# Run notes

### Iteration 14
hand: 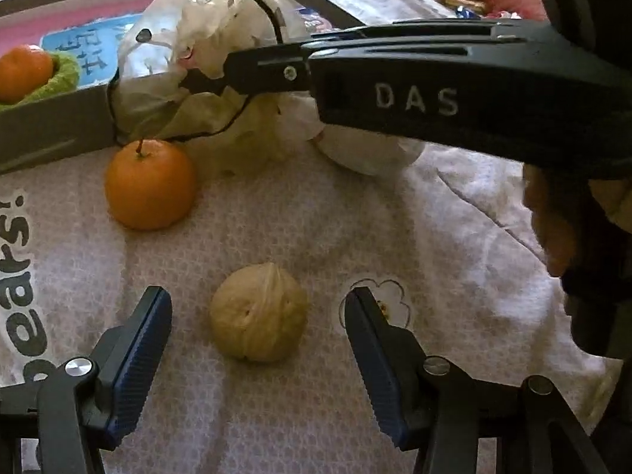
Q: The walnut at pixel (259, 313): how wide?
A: 1.3 inches.

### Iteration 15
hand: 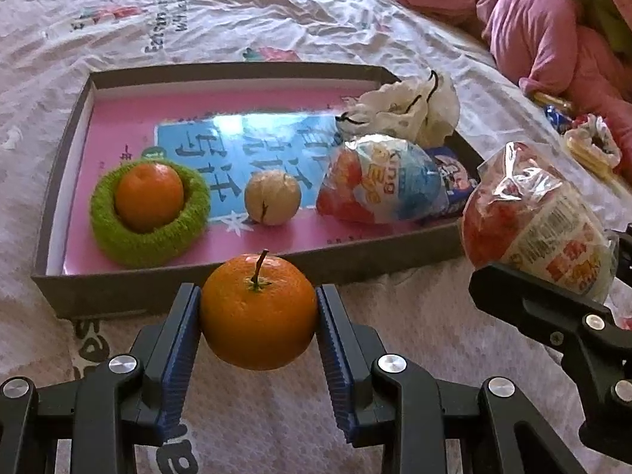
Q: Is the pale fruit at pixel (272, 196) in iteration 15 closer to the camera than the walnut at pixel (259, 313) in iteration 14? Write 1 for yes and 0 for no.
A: 0
